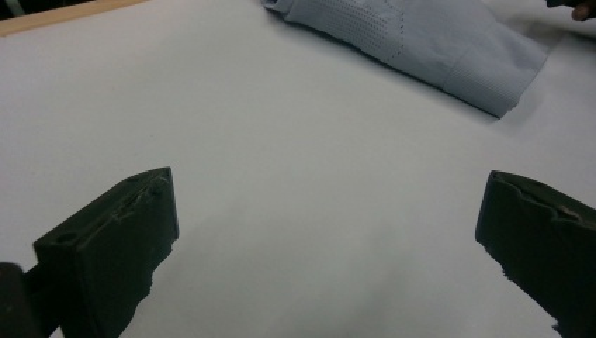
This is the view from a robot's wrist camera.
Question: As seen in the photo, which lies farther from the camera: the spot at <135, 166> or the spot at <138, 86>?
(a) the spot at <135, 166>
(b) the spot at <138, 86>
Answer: b

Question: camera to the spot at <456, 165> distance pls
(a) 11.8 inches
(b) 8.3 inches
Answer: b

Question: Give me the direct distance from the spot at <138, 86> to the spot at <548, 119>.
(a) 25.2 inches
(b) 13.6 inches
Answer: b

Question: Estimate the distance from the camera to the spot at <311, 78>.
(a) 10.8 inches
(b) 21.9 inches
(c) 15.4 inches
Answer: a

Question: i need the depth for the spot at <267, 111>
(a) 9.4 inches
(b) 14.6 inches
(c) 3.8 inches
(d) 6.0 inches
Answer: a

